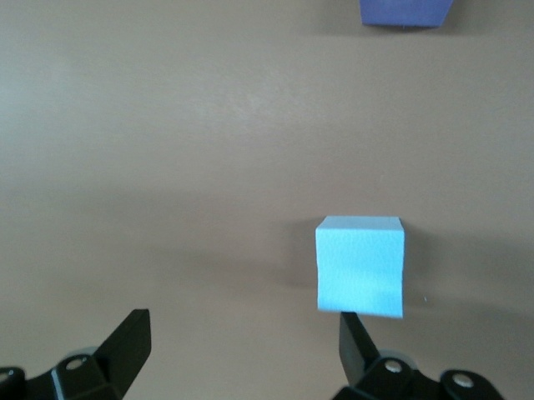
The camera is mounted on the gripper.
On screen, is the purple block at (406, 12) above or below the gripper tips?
above
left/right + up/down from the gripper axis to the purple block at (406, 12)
right: 10.9 cm; up: 18.5 cm
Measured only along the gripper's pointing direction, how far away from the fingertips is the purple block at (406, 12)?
approximately 8.4 cm
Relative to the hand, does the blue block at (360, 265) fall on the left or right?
right
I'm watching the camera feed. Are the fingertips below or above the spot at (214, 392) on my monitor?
above
